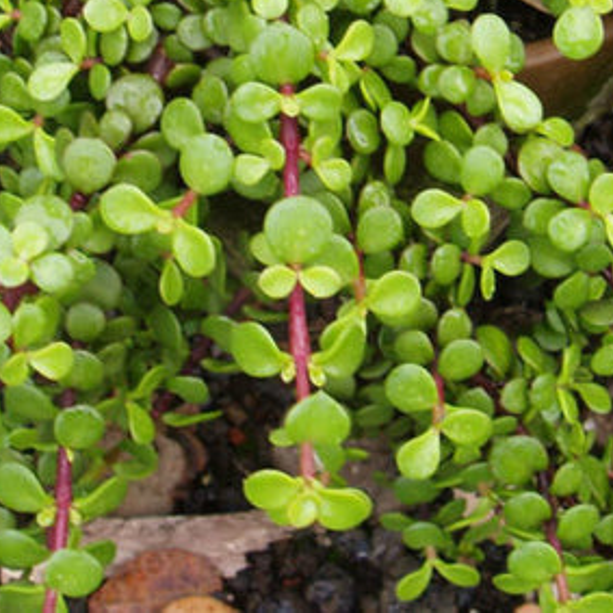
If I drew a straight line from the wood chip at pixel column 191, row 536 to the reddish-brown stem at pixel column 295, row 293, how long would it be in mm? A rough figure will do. 172 mm
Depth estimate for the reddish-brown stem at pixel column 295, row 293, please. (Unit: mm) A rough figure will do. 418 mm
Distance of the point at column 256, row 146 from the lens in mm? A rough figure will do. 431 mm
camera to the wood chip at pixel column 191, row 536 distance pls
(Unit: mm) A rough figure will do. 566 mm
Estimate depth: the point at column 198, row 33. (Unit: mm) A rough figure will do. 464 mm
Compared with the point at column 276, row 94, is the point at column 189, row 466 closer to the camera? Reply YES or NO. NO
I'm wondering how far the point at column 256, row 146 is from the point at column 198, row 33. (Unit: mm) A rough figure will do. 45 mm
